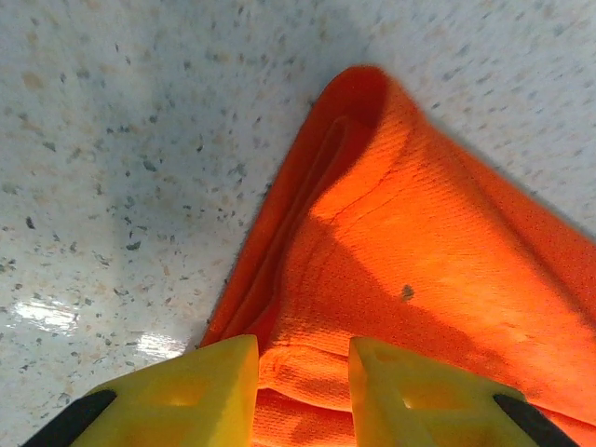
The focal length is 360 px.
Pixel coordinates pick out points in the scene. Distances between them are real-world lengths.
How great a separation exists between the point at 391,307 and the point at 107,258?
0.105 m

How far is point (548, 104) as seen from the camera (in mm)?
152

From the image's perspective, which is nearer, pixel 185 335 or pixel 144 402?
pixel 144 402

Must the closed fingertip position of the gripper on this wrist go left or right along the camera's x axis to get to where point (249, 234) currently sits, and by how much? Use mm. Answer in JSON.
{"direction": "left", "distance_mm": 18}

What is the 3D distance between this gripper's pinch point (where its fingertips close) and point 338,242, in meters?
0.047

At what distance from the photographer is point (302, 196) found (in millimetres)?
123

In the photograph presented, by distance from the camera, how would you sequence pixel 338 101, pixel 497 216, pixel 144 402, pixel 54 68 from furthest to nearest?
1. pixel 497 216
2. pixel 338 101
3. pixel 54 68
4. pixel 144 402

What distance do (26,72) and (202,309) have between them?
0.086 meters

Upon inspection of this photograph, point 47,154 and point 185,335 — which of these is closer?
point 47,154

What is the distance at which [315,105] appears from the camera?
0.121 meters

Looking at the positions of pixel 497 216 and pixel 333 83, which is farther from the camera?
pixel 497 216

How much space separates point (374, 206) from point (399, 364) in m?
0.062

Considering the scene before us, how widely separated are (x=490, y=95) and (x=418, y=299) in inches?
3.40

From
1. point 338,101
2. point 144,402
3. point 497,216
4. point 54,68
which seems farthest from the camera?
point 497,216

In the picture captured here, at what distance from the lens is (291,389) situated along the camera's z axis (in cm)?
12.9

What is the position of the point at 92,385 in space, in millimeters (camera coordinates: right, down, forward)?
(-68, 54, 120)

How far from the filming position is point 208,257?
0.122 metres

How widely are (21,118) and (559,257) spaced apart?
211 millimetres

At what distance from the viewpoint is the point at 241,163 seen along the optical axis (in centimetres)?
11.9

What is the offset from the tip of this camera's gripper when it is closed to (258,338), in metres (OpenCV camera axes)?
(-0.014, 0.004, 0.026)

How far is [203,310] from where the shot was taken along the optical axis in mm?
126

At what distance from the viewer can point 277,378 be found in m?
0.125

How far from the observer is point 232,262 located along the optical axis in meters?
0.125

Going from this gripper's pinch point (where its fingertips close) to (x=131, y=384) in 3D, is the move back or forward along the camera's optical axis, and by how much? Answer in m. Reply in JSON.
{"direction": "back", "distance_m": 0.027}

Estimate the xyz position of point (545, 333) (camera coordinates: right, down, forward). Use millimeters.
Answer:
(119, 53, 173)

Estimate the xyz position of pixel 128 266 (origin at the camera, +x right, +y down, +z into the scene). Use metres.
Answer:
(-0.054, 0.014, 0.115)

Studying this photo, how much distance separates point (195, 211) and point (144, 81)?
41 mm
